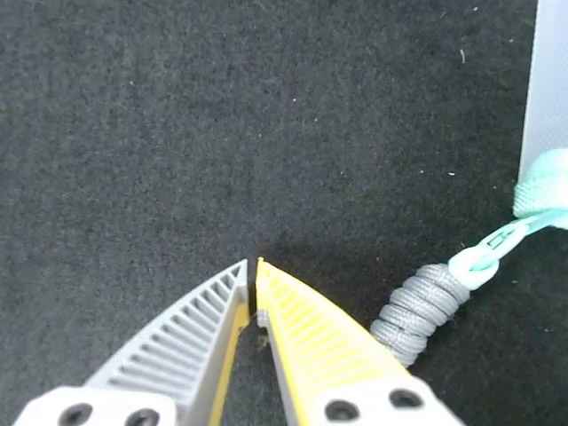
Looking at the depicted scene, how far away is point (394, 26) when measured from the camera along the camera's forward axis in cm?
14.6

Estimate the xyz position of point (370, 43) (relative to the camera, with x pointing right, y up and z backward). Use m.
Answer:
(0.035, 0.060, -0.146)

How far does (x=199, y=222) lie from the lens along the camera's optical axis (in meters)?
0.141

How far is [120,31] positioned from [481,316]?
162mm

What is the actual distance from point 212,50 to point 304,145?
48mm

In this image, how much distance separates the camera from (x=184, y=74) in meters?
0.143

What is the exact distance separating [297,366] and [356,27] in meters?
0.118

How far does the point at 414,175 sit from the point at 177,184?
8.4 cm

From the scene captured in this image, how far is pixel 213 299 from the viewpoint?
0.363ft

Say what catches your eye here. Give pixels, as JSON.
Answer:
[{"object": "thick braided grey cord", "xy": [417, 305]}]

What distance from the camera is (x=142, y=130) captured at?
5.61 inches

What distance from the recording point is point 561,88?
0.146m

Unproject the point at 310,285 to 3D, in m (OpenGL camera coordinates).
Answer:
(0.013, -0.027, -0.141)

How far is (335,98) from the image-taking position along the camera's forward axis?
0.474 ft

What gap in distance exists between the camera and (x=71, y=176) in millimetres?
141
